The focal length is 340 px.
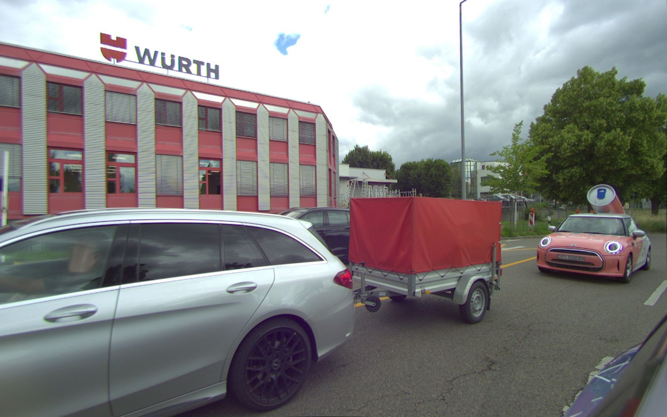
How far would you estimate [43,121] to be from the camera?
15.0 metres

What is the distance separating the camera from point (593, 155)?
2376cm

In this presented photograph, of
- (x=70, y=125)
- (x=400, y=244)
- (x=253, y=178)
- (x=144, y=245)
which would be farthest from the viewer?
(x=253, y=178)

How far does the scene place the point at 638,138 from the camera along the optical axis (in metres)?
21.9

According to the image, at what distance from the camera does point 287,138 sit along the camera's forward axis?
72.7ft

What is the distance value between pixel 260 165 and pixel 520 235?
48.7ft

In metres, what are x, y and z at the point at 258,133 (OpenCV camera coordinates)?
(-4.27, -4.11, 20.87)

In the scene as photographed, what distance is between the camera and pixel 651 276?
768 centimetres

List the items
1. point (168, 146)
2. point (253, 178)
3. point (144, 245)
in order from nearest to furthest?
1. point (144, 245)
2. point (168, 146)
3. point (253, 178)

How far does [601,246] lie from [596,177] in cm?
2163

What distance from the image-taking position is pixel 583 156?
23.1 metres

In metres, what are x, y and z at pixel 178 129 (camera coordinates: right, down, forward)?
(-8.02, -3.85, 18.40)

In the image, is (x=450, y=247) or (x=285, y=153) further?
(x=285, y=153)

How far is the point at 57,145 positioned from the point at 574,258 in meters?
19.4

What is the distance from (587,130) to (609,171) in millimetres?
4948

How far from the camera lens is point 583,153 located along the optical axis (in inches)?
904

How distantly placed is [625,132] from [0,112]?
32213 mm

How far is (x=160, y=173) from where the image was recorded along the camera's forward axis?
58.2 feet

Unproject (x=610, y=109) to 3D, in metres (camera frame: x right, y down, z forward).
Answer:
(18.39, -5.94, 22.51)

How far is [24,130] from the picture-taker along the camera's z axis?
14.7 m

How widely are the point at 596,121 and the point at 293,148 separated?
20171mm

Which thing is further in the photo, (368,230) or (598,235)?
(598,235)

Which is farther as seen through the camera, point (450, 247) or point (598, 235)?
point (598, 235)
